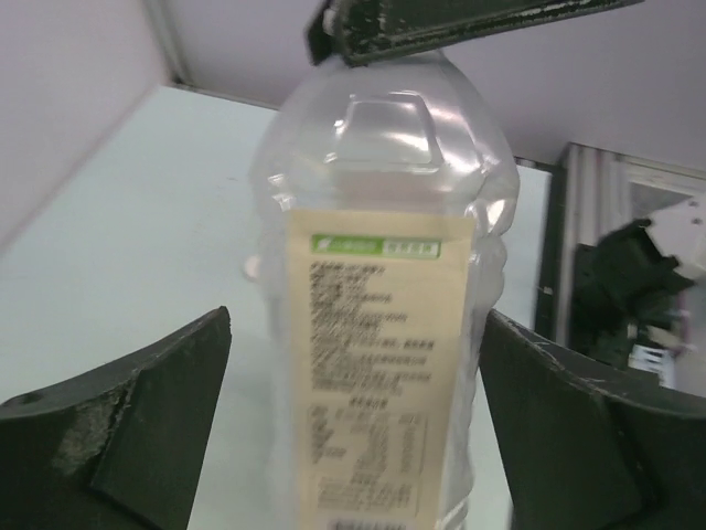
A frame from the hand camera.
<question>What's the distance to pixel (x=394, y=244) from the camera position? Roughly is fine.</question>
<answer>5 in</answer>
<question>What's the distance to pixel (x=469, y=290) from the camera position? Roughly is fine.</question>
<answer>5 in</answer>
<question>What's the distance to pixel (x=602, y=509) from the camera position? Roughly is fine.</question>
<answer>3 in</answer>
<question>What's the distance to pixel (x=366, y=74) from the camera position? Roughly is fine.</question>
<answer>5 in</answer>
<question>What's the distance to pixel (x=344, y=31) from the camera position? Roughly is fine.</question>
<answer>5 in</answer>
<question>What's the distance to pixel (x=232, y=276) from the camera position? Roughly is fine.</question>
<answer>22 in</answer>
